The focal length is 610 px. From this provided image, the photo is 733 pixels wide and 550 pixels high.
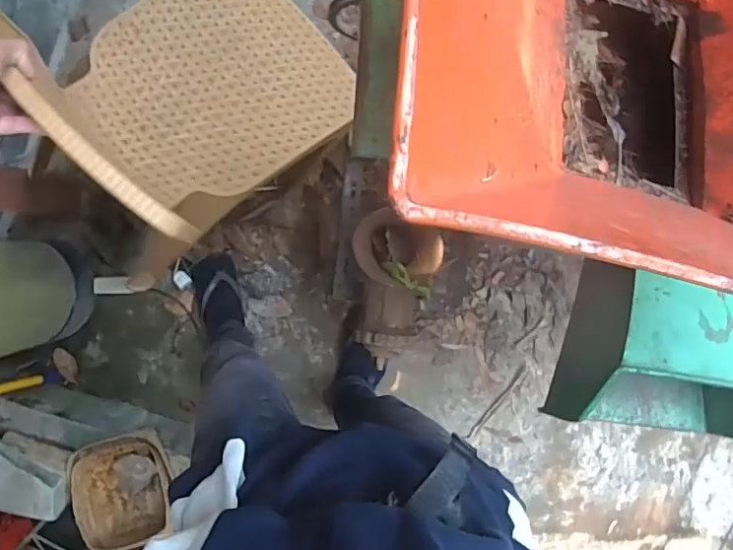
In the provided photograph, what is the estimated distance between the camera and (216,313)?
135.0 centimetres

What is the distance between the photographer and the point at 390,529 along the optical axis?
0.348 meters

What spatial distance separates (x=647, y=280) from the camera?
0.556 metres

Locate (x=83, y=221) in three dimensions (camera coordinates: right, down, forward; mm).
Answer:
(-720, -160, 1445)

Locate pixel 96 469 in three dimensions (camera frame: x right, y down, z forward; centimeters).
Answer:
(-59.4, 42.3, 119.3)

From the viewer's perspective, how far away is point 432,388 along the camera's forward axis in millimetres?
1492

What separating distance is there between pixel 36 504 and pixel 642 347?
1.173m

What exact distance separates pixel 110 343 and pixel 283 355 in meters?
0.443

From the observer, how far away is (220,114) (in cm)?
88.4

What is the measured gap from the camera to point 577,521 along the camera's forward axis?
60.28 inches

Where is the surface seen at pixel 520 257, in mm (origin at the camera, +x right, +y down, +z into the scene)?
(378, -52, 1460)

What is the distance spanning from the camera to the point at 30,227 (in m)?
1.434

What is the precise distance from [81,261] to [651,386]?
1281 mm

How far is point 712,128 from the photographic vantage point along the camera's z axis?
46.1cm

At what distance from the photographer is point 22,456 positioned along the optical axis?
3.638 feet
